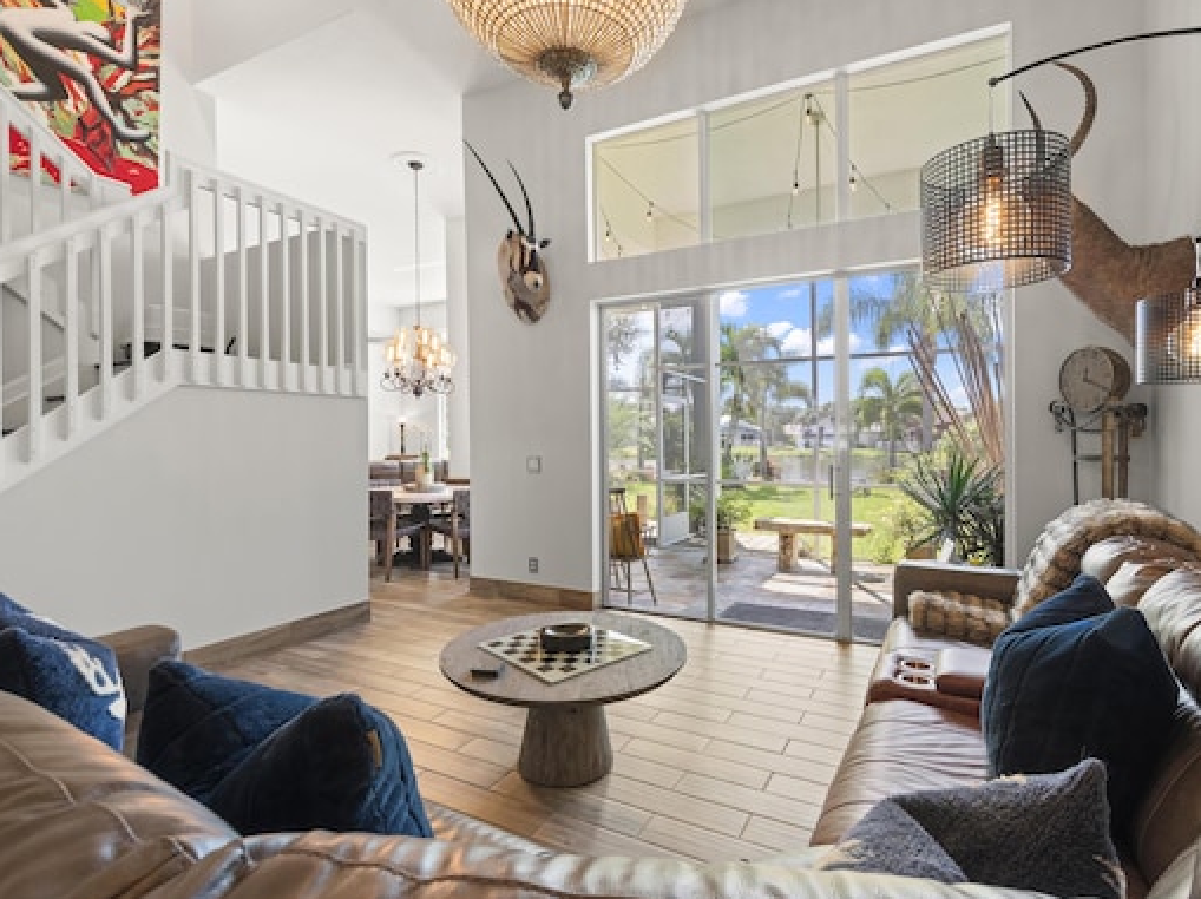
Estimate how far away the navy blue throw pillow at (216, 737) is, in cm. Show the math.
Edge pixels: (151, 671), (304, 711)
Real size ~ 28.8 cm
Size in pixels = sqrt((304 - 151)**2 + (711 - 671)**2) = 158 px
Focal length ~ 650 px
Depth = focal length * real size / size in pixels = 650 * 28.8 / 158 = 118.5 cm
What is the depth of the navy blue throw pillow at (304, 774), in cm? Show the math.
Edge pixels: (203, 802), (423, 805)
Real size ~ 28.0 cm
Size in pixels = sqrt((423 - 203)**2 + (805 - 802)**2) = 220 px
Depth = focal length * real size / size in pixels = 650 * 28.0 / 220 = 82.7 cm
